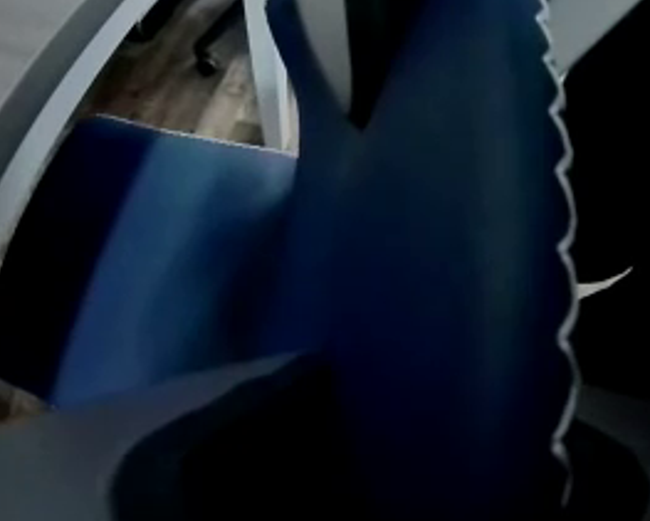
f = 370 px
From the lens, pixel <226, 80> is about 0.981 metres away.
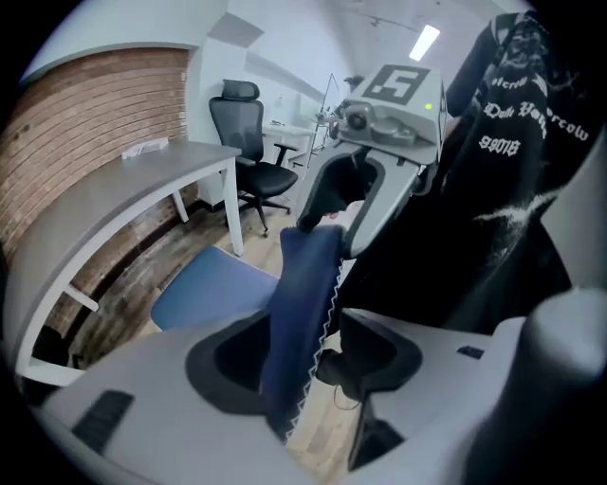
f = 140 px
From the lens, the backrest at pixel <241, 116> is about 0.831 metres away.
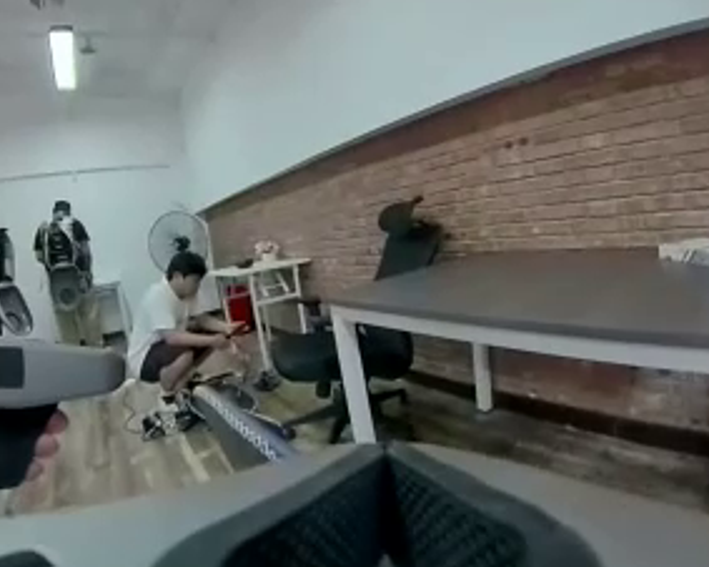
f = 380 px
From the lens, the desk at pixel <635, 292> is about 0.643 metres away.
